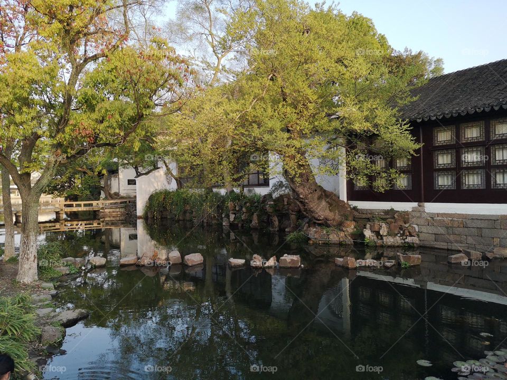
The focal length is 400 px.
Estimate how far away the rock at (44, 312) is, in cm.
715.6
